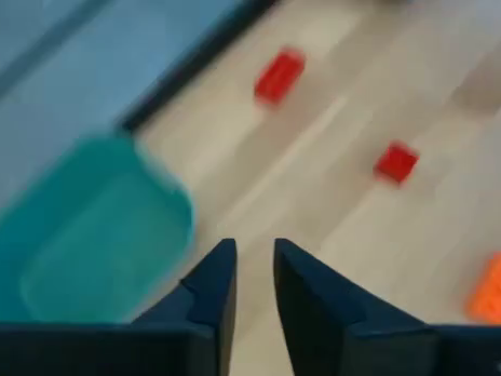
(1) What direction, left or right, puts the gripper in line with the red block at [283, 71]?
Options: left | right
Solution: right
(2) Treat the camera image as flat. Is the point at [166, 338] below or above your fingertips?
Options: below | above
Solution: below
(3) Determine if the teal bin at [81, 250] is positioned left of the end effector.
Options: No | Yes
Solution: Yes
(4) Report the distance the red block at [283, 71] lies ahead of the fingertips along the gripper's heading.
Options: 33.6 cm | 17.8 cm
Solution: 33.6 cm
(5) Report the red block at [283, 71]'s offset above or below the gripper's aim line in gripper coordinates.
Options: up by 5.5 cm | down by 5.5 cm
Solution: up by 5.5 cm
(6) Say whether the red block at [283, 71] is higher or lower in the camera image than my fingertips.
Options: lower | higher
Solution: higher
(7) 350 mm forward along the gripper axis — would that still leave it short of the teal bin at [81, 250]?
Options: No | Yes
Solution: No
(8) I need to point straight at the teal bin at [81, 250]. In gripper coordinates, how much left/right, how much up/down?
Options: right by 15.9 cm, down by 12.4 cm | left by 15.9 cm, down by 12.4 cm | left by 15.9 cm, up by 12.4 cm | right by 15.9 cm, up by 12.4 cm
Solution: left by 15.9 cm, down by 12.4 cm
